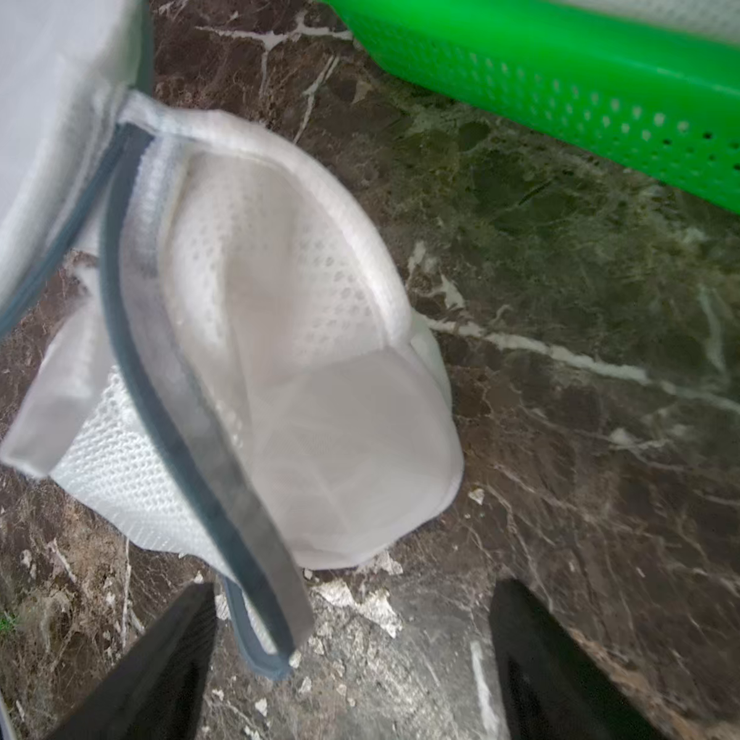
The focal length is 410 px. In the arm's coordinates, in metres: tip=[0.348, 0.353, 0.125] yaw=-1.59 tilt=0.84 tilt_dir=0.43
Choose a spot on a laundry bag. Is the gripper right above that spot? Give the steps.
Laundry bag: at (160, 186)
Going straight down, the gripper lands at: (454, 552)
Error right in the picture ≈ -0.025 m
Error up in the picture ≈ 0.083 m
Picture right, in the arm's axes = (cos(yaw), sin(yaw)) = (cos(-1.59), sin(-1.59)) = (-0.019, -1.000)
Picture up, in the arm's axes = (-sin(yaw), cos(yaw)) = (1.000, -0.019)
Move = error right × picture right + error up × picture up = -0.025 × (-0.019, -1.000) + 0.083 × (1.000, -0.019) = (0.083, 0.023) m
Goal = tip + move = (0.348, 0.353) + (0.083, 0.023) = (0.431, 0.376) m
Distance to move = √(0.083² + 0.023²) = 0.086 m
Lined up (within 0.02 m)? 0.086 ≥ 0.02, so no
